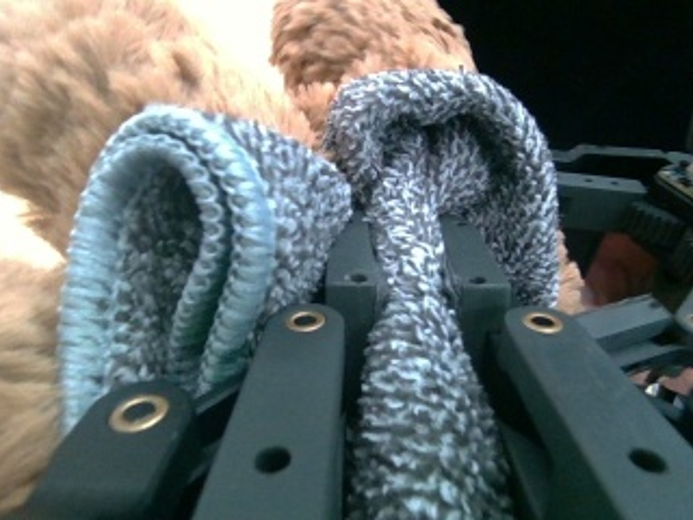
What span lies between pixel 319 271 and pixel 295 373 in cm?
2.8

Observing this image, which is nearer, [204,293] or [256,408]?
[256,408]

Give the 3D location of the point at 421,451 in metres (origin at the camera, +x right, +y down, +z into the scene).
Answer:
(0.010, 0.026, 0.062)

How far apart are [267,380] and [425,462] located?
0.023 m

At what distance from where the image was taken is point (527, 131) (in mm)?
99

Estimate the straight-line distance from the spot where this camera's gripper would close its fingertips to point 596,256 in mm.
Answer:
130

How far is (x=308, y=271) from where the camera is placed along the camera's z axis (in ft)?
0.280

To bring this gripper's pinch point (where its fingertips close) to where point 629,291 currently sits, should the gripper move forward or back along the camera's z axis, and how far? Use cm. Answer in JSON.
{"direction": "forward", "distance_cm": 8.3}

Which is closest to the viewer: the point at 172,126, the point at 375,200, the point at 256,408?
the point at 256,408

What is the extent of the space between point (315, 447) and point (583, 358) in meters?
0.040

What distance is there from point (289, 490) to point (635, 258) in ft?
0.611

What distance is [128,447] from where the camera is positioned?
0.056m

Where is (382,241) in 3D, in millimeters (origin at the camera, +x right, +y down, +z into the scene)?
(7, -4, 92)

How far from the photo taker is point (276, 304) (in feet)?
0.265

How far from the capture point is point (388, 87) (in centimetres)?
9.7

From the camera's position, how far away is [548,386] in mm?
61

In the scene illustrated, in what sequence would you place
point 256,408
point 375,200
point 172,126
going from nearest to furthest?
point 256,408 → point 172,126 → point 375,200

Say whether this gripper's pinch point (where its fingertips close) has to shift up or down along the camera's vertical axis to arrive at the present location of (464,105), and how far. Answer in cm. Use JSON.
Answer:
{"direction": "up", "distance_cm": 2.8}

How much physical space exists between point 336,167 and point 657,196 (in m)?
0.136

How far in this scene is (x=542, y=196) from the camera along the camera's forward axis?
102 millimetres

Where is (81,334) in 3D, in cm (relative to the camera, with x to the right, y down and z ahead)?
(-4.7, 1.3, 8.5)

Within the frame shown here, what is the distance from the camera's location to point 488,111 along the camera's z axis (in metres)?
0.099

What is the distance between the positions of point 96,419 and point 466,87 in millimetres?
88

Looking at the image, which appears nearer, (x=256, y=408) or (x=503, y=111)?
(x=256, y=408)

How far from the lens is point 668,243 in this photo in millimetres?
163

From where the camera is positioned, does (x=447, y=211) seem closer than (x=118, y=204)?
No

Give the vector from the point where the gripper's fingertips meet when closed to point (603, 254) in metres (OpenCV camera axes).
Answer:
(0.098, 0.002, 0.085)
